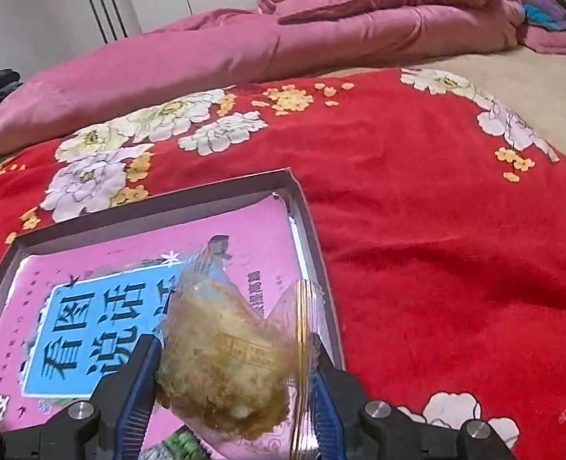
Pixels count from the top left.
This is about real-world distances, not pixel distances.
est. distance the point at 456,285 to the point at 20,141	82.8 cm
shallower of the point at 148,397 and the point at 183,4	the point at 148,397
straight-line distance the point at 16,192 to the point at 183,4	229.5 cm
the point at 16,192 observed depth	44.3 cm
the point at 148,397 / the point at 125,424 distance	2.1 cm
measured depth of the point at 125,424	6.7 cm
